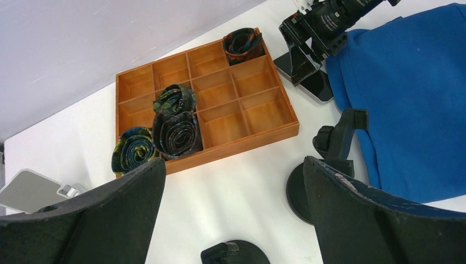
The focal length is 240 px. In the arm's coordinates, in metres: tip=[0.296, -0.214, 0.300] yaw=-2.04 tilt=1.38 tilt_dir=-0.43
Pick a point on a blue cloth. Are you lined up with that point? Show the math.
Blue cloth: at (397, 70)
Going straight down, the gripper lands at: (266, 223)
Error right in the picture ~ 0.260 m
Error up in the picture ~ 0.252 m
Picture right, in the arm's axes = (cos(yaw), sin(yaw)) = (cos(-2.04), sin(-2.04)) = (-0.452, -0.892)
Picture up, in the arm's axes = (-sin(yaw), cos(yaw)) = (0.892, -0.452)
Move = error right * picture right + error up * picture up = 0.260 * (-0.452, -0.892) + 0.252 * (0.892, -0.452) = (0.107, -0.346) m
New position = tip + move = (0.296, -0.214) + (0.107, -0.346) = (0.403, -0.560) m
Length of the move = sqrt(0.107**2 + (-0.346)**2) = 0.362 m
Lined up (within 0.02 m)? 0.362 >= 0.02, so no
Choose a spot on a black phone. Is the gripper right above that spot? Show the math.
Black phone: at (314, 85)
Going straight down, the gripper lands at: (266, 223)
Error right in the picture ~ 0.114 m
Error up in the picture ~ 0.252 m
Picture right, in the arm's axes = (cos(yaw), sin(yaw)) = (cos(-2.04), sin(-2.04)) = (-0.452, -0.892)
Picture up, in the arm's axes = (-sin(yaw), cos(yaw)) = (0.892, -0.452)
Move = error right * picture right + error up * picture up = 0.114 * (-0.452, -0.892) + 0.252 * (0.892, -0.452) = (0.173, -0.216) m
New position = tip + move = (0.296, -0.214) + (0.173, -0.216) = (0.469, -0.430) m
Length of the move = sqrt(0.173**2 + (-0.216)**2) = 0.277 m
Lined up (within 0.02 m)? 0.277 >= 0.02, so no
